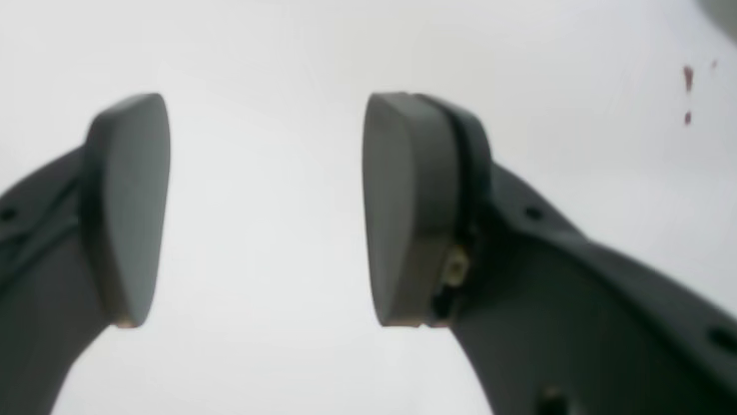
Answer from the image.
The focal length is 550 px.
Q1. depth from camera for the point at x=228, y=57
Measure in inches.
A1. approx. 8.1 inches

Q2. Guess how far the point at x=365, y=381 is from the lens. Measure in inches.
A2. approx. 8.6 inches

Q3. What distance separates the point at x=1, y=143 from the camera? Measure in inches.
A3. approx. 7.8 inches

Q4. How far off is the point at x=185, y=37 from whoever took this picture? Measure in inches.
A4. approx. 8.0 inches

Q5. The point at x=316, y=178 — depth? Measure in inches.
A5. approx. 8.4 inches

